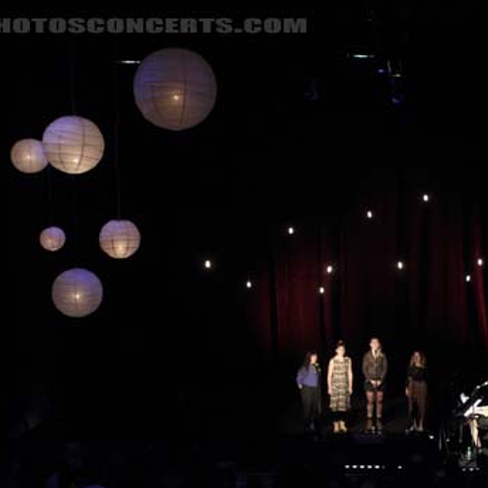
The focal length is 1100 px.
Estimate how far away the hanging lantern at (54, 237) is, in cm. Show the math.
Edges: (38, 239), (65, 239)
Real size ≈ 26.3 cm
Size in the image = 65 − 38 = 27 px
Depth = focal length × real size / size in the image = 1100 × 26.3 / 27 = 1071.5 cm
